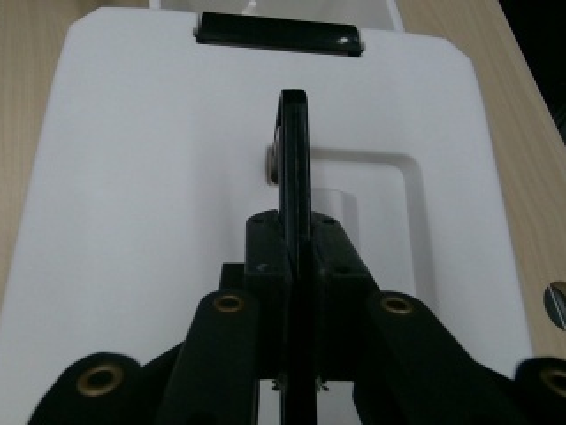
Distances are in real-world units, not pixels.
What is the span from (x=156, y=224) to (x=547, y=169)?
0.482m

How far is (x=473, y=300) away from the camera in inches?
4.78

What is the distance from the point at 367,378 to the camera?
0.072 meters

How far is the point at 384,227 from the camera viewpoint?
134 mm

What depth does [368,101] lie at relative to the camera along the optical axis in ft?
0.492

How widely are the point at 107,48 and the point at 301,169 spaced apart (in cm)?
8.9

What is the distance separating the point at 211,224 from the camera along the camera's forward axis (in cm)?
11.4

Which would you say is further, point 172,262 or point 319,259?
point 172,262

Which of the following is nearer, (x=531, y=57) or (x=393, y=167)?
(x=393, y=167)

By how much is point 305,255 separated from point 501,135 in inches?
17.64

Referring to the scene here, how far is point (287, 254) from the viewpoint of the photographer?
86mm

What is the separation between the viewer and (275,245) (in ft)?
0.285

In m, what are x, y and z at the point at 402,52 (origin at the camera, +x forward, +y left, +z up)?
(0.165, -0.050, 0.067)

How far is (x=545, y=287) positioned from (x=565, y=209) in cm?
9.8

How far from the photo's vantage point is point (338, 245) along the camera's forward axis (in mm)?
87

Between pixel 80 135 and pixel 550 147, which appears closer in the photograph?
pixel 80 135

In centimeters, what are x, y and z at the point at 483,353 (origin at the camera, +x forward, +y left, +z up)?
(11.4, -5.7, -4.0)
